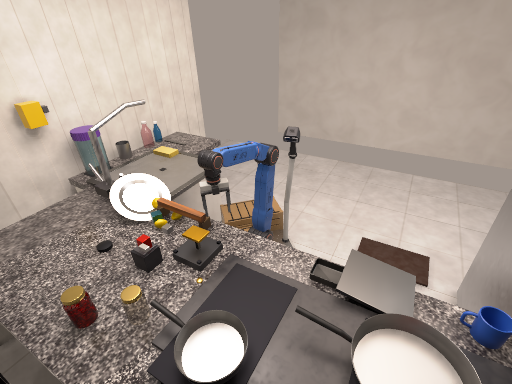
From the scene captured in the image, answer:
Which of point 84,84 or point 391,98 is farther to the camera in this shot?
point 391,98

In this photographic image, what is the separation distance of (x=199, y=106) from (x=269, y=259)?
2272 millimetres

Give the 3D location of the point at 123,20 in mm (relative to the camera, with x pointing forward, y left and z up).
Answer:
(2067, 994, 1286)

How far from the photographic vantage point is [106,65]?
203.8 cm

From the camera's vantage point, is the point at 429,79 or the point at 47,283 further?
the point at 429,79

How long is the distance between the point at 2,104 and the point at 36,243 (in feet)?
2.868

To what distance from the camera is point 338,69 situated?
4.285 meters

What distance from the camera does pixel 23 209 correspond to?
70.80 inches

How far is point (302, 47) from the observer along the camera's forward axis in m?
4.398

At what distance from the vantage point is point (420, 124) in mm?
4077

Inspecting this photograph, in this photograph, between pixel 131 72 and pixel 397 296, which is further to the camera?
pixel 131 72

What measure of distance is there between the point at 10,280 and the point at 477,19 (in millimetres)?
4872

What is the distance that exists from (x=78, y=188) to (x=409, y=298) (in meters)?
2.110

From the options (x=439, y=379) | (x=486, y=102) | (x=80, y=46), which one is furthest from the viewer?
(x=486, y=102)

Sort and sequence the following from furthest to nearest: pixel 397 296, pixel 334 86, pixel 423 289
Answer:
pixel 334 86, pixel 423 289, pixel 397 296

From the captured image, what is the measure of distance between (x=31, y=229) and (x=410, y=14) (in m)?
4.548

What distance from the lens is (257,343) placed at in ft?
2.882

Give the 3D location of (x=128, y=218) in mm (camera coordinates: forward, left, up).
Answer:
(1436, 664, -138)

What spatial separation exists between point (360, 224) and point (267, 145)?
175.8cm

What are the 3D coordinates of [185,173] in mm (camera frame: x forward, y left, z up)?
(1908, 488, 128)

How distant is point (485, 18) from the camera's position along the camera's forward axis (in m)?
3.235

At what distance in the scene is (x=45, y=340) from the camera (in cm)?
93.1

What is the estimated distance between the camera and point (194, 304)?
1.016 metres
